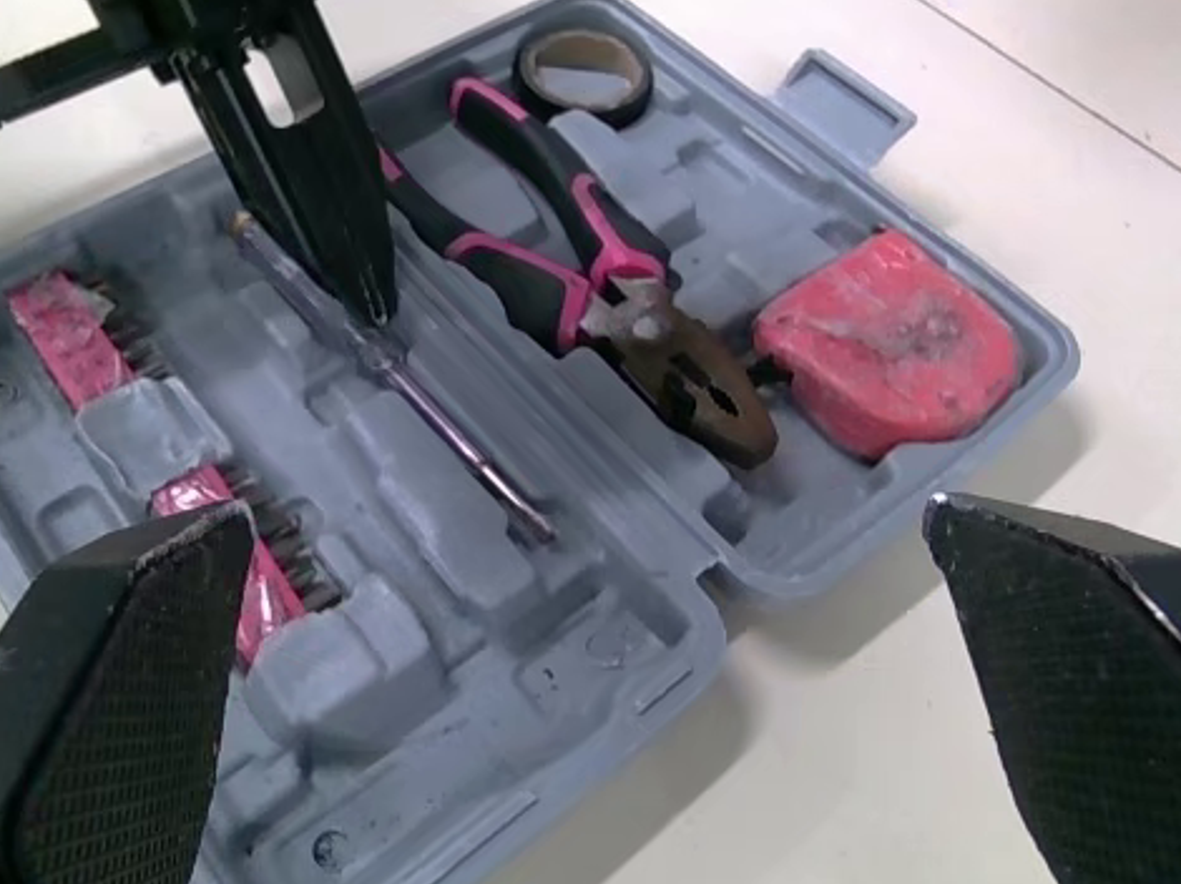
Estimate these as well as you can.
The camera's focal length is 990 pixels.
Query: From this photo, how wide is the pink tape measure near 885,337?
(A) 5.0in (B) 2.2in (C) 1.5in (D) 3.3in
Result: (B) 2.2in
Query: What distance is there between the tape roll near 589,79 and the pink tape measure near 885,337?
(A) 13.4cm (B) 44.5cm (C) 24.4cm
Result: (A) 13.4cm
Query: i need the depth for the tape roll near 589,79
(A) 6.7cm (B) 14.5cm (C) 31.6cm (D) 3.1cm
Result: (C) 31.6cm
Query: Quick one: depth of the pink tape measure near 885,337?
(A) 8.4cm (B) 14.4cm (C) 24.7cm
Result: (C) 24.7cm
